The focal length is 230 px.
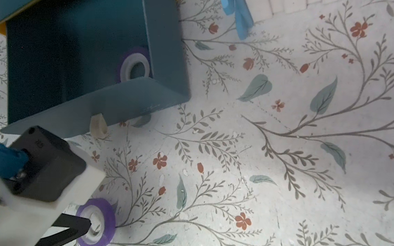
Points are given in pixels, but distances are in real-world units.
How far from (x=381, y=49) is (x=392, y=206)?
11.7cm

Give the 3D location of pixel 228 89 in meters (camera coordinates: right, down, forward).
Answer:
(0.033, -0.031, 0.230)

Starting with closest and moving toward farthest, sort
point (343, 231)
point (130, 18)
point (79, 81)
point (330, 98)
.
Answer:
point (343, 231) → point (330, 98) → point (130, 18) → point (79, 81)

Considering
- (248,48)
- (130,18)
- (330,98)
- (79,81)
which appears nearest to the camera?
(330,98)

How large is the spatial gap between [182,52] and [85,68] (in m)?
0.146

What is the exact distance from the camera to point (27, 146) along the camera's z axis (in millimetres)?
173

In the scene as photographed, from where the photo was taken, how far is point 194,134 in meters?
0.240

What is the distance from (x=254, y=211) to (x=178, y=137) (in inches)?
4.16

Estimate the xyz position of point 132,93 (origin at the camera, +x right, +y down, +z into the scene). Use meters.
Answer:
(-0.054, -0.023, 0.217)

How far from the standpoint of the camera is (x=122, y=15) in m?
0.314

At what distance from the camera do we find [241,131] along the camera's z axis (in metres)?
0.216

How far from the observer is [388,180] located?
0.496 ft

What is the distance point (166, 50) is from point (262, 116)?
10.5cm

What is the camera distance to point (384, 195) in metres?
0.151

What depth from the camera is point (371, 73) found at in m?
0.170

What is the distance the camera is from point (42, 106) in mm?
312

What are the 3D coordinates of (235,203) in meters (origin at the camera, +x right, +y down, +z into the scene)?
(0.037, 0.069, 0.206)

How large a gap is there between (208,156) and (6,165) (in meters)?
0.144

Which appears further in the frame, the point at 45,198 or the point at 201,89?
the point at 201,89

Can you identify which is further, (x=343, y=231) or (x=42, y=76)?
(x=42, y=76)

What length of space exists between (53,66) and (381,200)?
0.390 m

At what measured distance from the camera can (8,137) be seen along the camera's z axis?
391 mm

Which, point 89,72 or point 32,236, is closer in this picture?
point 32,236
